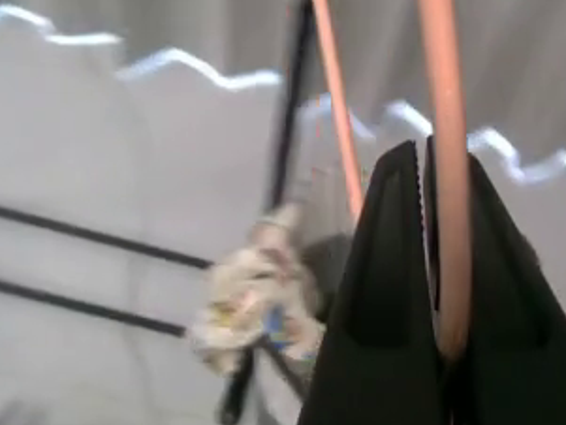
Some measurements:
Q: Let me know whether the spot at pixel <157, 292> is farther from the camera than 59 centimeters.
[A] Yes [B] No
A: [A] Yes
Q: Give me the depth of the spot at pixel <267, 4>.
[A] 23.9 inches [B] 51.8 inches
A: [B] 51.8 inches
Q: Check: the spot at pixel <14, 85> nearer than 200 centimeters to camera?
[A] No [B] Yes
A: [B] Yes
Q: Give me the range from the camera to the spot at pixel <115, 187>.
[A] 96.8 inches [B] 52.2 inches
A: [B] 52.2 inches
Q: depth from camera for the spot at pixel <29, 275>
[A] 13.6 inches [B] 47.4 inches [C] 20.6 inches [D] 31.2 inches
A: [B] 47.4 inches
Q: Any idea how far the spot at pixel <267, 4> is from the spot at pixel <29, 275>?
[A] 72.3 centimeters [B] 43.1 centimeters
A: [A] 72.3 centimeters
